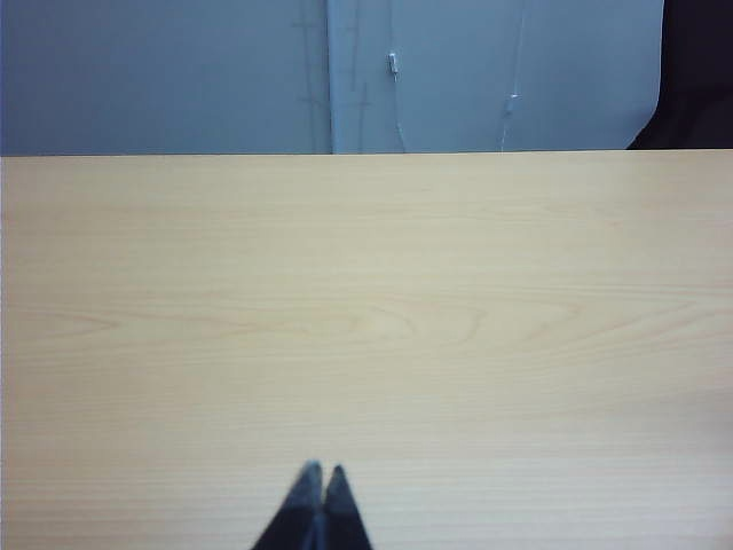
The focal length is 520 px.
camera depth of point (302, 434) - 302 mm.
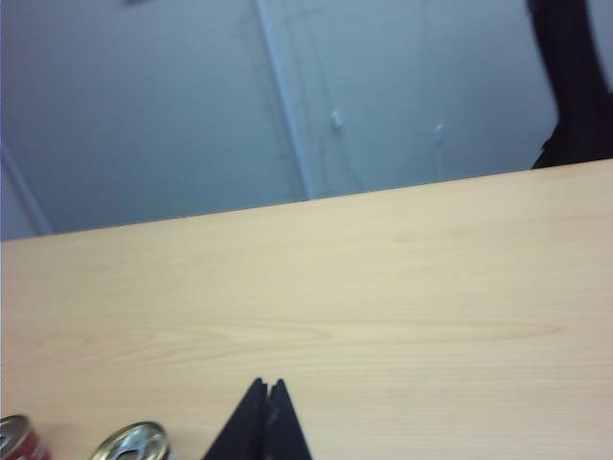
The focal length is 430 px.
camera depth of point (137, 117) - 2279 mm.
